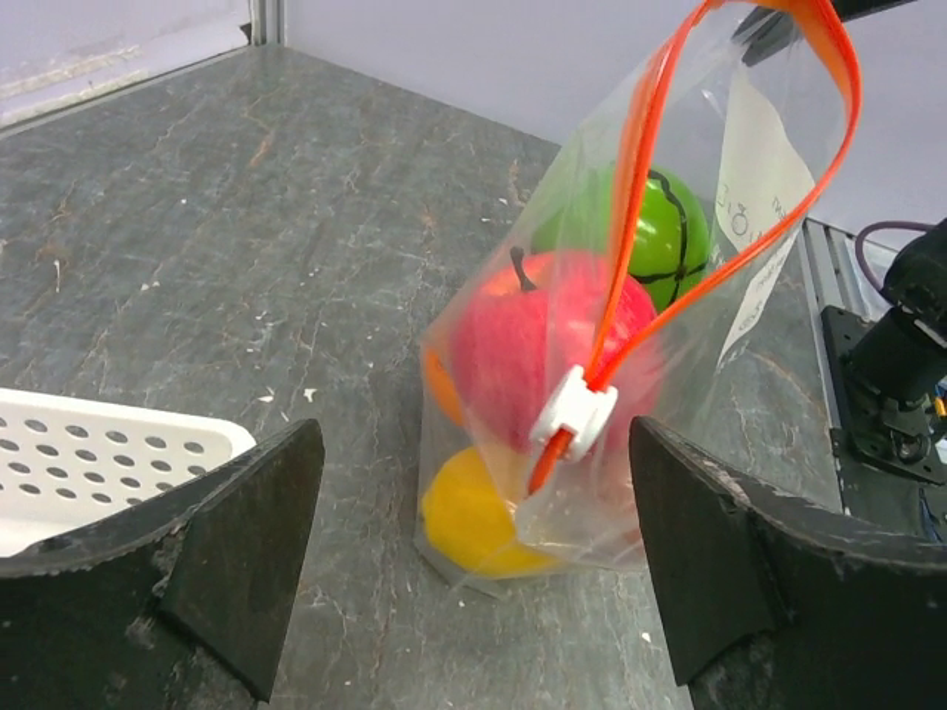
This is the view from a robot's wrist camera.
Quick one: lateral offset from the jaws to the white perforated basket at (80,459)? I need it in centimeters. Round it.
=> Left by 16 centimetres
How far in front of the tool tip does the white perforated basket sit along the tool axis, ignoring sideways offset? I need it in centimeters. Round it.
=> 4 centimetres
